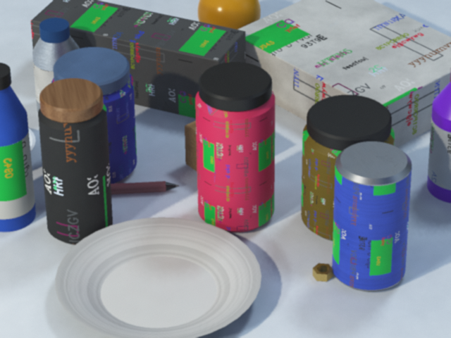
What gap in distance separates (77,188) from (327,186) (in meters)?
0.225

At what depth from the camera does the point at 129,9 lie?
1.817m

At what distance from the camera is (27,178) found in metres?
1.598

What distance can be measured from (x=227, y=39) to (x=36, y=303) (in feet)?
1.259

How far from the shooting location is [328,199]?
5.142 ft

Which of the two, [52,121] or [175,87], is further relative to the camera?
[175,87]

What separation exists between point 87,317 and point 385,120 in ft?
1.053

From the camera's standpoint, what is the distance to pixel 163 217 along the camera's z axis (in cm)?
159.8

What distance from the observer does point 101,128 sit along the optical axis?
1.537 m

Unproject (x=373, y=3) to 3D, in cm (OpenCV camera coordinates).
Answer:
(15.9, -17.9, 185.9)

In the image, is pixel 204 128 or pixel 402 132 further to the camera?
pixel 402 132

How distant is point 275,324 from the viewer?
58.99 inches

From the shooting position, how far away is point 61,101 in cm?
152.3

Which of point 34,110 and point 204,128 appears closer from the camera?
point 204,128

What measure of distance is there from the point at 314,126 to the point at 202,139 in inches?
4.06

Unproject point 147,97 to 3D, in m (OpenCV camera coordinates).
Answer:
(-0.081, -0.074, 1.789)

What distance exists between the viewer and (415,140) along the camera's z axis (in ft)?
5.708
